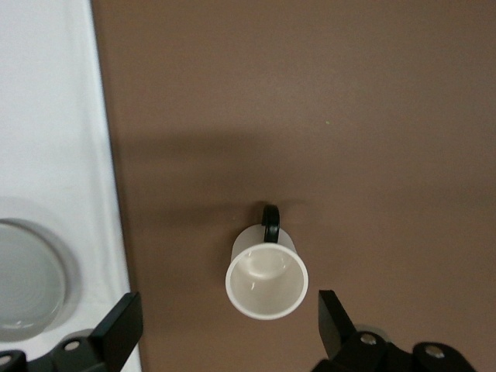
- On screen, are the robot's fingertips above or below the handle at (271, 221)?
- In the image, the robot's fingertips are below the handle at (271, 221).
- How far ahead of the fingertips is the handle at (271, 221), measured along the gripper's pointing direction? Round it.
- 20 cm or so.
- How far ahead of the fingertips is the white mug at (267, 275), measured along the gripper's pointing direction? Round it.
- 25 cm or so.
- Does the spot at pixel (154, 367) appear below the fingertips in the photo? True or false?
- True.
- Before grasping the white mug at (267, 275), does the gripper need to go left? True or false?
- false
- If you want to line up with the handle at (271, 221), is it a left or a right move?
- Looks like right.
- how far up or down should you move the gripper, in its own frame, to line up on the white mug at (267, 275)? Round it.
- You'd move 10 cm down.
